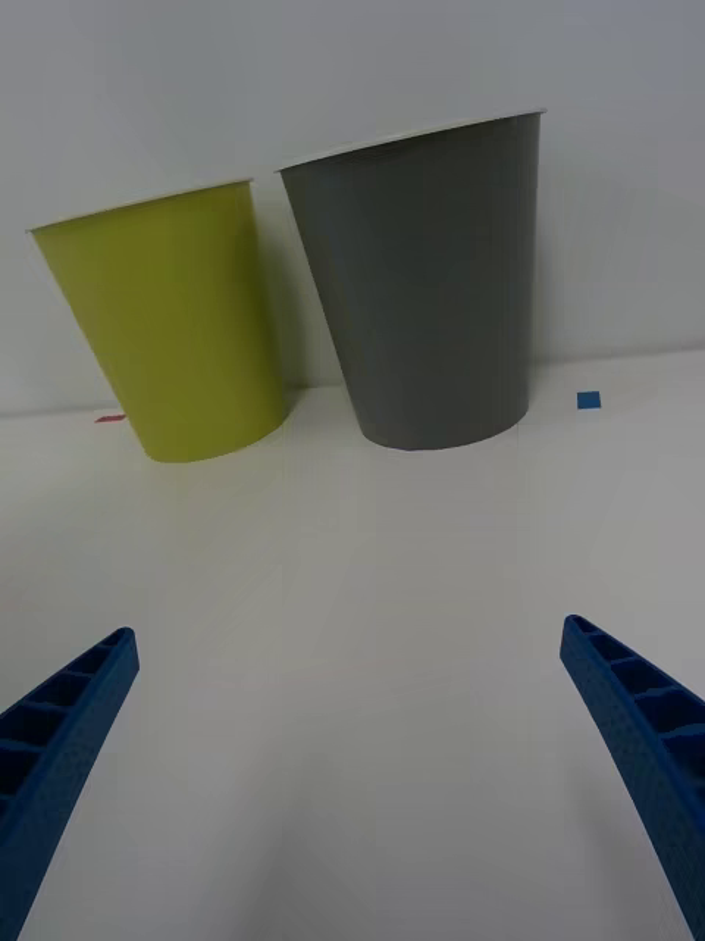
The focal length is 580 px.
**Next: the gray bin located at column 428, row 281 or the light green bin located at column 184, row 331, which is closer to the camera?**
gray bin

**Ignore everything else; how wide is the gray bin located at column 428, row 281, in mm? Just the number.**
171

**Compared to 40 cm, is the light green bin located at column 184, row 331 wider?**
No

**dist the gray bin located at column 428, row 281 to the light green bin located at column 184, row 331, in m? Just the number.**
0.217

